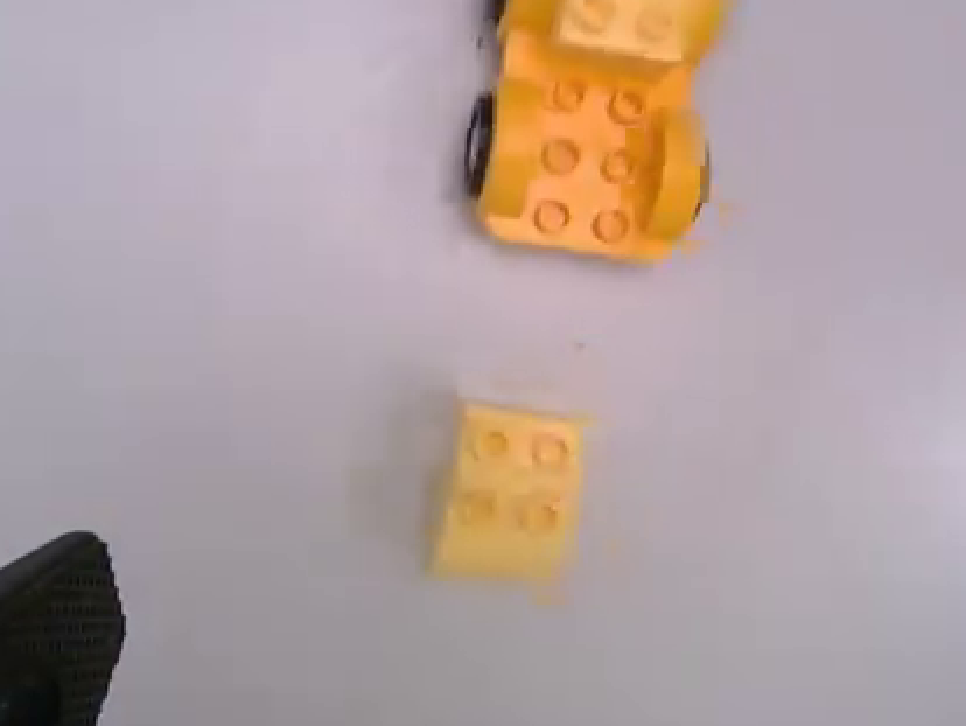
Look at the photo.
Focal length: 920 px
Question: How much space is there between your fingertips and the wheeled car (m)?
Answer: 0.158

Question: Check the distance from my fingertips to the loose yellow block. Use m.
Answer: 0.140

